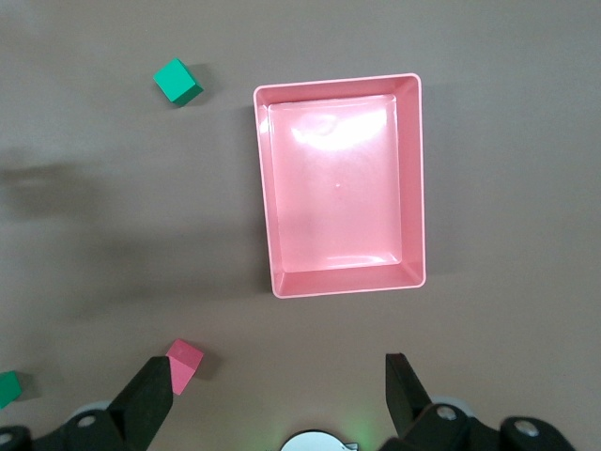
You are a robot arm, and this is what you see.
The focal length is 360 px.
Q1. How far away does point [90, 122] sit from the point where this was shot?
A. 34 centimeters
B. 62 centimeters
A1. B.

Q2. Point [578, 308] closer than 50 centimeters to the lens?
A. Yes
B. No
A2. B.

Q3. How far apart are point [493, 92] and point [574, 278] in real space, point to point?
A. 37 centimeters
B. 15 centimeters
C. 23 centimeters
A3. A.

Q4. Point [18, 85] vs point [65, 419]: is the first one nearer the camera?
A. No
B. Yes
A4. B.

Q5. How far does point [574, 278] lie from the point of view of this shot?
A. 67 centimeters
B. 126 centimeters
A5. A.

Q6. How far does point [123, 153] lie from the point of view of this shot?
A. 63 centimeters
B. 91 centimeters
C. 133 centimeters
A6. A.

Q7. depth from camera for point [493, 92]
A. 32 centimeters
B. 61 centimeters
C. 217 centimeters
D. 114 centimeters
A7. B.

